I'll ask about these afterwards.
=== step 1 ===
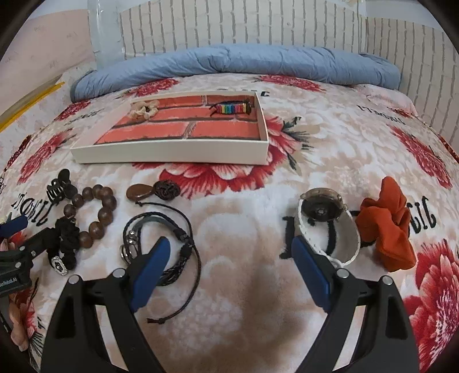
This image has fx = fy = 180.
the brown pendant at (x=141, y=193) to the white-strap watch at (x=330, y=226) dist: 8.1 inches
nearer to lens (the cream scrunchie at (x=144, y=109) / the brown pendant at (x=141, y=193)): The brown pendant
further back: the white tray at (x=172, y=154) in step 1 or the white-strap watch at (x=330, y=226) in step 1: The white tray
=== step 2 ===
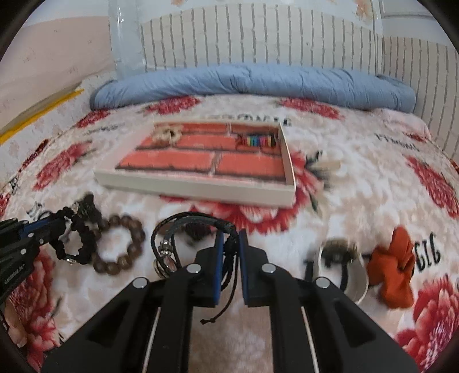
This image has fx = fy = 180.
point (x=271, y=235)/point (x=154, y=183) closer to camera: Point (x=271, y=235)
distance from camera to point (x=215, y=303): 2.5 inches
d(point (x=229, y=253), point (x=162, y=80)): 36.5 inches
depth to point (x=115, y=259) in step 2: 6.7 inches
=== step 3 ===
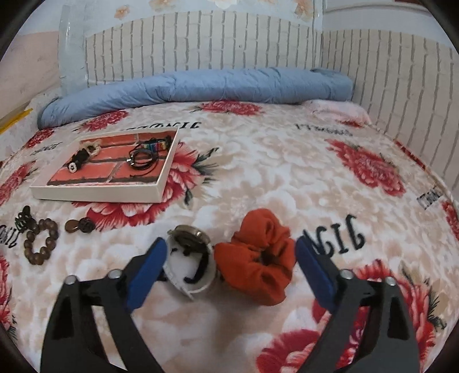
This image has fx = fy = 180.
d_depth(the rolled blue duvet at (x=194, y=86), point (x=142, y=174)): 16.9 inches
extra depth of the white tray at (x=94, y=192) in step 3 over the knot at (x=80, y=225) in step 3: 1.5 inches
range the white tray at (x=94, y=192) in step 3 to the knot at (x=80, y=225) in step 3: 2.4 inches
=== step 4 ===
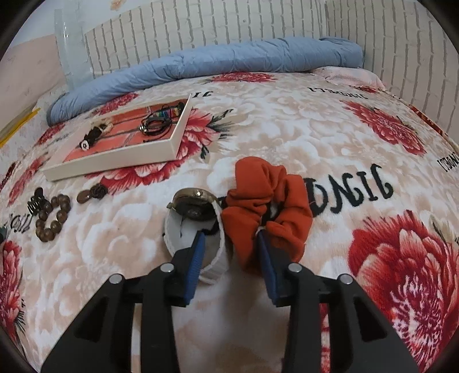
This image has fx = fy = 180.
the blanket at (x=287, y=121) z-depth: 11.5 inches
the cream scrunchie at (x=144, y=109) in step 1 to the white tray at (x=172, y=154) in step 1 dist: 7.8 inches
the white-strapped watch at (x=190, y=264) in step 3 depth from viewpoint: 6.9 inches
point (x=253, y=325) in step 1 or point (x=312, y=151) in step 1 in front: Point (x=253, y=325) in step 1
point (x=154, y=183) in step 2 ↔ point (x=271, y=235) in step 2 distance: 6.6 inches
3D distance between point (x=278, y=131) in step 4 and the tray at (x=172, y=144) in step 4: 6.5 inches
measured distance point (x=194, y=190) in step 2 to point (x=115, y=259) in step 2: 5.4 inches
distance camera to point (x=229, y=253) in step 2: 4.4 inches
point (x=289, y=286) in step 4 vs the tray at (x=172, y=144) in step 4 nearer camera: Point (x=289, y=286) in step 4
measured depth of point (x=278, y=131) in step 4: 10.6 inches
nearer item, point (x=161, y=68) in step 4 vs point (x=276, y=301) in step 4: Point (x=276, y=301) in step 4
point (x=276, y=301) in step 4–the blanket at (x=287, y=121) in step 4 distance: 11.8 inches
